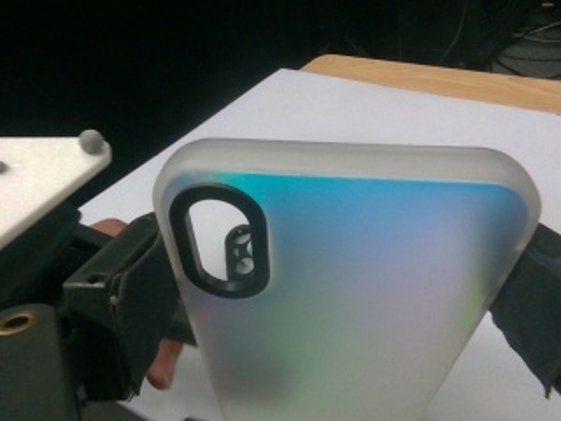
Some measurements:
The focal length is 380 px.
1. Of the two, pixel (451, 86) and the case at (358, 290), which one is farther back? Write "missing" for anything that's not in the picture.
Probably pixel (451, 86).
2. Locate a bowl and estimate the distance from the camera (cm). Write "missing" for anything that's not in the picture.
missing
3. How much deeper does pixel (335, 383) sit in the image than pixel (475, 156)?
3.5cm, approximately.
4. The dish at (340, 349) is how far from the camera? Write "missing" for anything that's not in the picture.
missing
